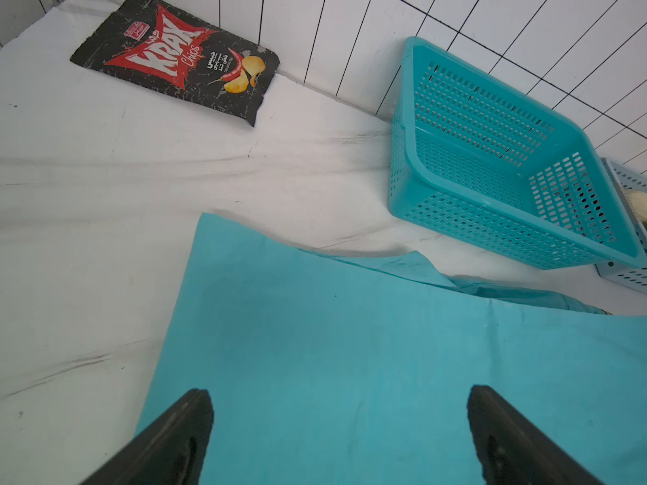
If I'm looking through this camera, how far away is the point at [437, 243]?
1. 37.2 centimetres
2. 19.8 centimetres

1

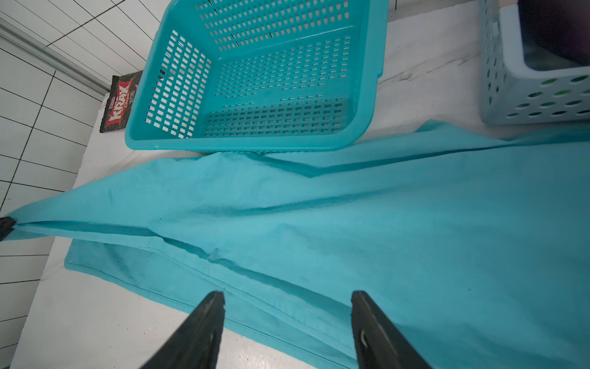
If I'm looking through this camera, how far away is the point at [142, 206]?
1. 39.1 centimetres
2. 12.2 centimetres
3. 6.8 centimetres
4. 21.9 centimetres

1

